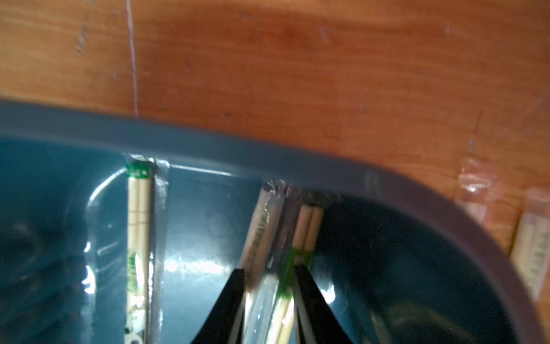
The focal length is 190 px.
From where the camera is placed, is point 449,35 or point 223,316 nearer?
point 223,316

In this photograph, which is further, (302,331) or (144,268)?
(144,268)

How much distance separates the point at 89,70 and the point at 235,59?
7.2cm

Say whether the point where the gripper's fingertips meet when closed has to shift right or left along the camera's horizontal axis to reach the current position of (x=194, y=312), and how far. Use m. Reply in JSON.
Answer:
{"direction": "left", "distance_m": 0.043}

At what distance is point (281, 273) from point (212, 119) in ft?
0.272

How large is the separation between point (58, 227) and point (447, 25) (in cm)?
20.8

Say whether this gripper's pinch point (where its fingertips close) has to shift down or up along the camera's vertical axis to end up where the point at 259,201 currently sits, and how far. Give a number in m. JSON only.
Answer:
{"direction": "up", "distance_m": 0.034}

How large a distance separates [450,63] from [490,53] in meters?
0.018

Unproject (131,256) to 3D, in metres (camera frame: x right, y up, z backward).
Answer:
(-0.071, -0.043, -0.100)

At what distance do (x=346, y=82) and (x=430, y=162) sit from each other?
57 mm

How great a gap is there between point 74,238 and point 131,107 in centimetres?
7.1

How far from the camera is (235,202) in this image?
10.1 centimetres

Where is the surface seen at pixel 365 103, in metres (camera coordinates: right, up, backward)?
(0.047, 0.029, -0.094)

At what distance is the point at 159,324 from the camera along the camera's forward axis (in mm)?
109

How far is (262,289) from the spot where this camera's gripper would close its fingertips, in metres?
0.014

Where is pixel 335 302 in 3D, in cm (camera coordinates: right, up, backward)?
(3.7, -7.0, -10.8)

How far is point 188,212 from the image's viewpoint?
4.02 inches

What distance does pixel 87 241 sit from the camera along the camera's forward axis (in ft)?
0.337

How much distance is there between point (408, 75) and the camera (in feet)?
0.302

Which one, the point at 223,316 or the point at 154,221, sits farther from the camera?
the point at 154,221

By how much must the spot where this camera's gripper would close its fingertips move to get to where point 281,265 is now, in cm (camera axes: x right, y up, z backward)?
(0.6, 0.2, -0.7)

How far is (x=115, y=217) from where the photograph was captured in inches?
3.99

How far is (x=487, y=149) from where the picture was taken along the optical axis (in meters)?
0.096

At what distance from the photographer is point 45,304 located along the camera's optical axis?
9.7 cm

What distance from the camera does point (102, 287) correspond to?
0.107 m
